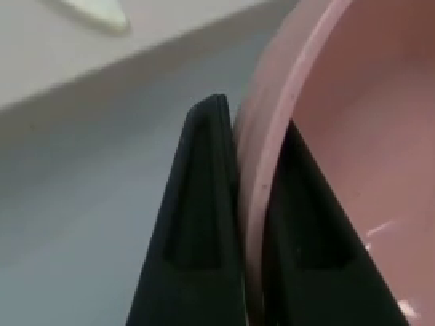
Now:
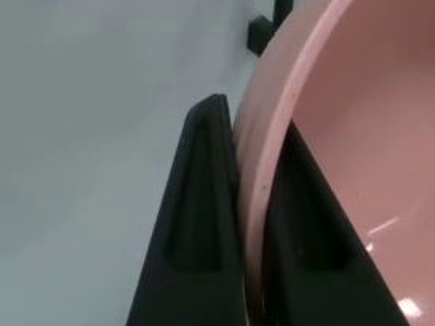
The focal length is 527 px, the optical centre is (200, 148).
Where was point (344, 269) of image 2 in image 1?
on the gripper
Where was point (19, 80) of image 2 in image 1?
[99, 282]
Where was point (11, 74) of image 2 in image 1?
[95, 280]
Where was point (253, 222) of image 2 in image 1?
on the gripper
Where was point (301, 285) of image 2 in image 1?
on the gripper
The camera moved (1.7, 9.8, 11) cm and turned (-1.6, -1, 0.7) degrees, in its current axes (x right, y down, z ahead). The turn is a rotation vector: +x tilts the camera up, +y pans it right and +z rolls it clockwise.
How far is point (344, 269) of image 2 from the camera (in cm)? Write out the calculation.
Match in image 1: it moves with the camera, so can't triangulate
Depth by eye ≈ 8.1 cm
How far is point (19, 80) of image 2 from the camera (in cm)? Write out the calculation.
Match in image 1: (99, 282)
Lens distortion: small
Corrected for the turn = (99, 282) rotated by (1.6, 1, -0.7) degrees = (111, 267)
Parallax in y = 267 - 80 = 187 px
Pixels from centre = 267 - 148 = 119 px
Depth = (focal length × move down - pixels from centre × move ahead) / parallax = (527 × 9.8 - 119 × 11) / 187 = (5164.6 - 1309) / 187 = 3855.6 / 187 = 20.6 cm
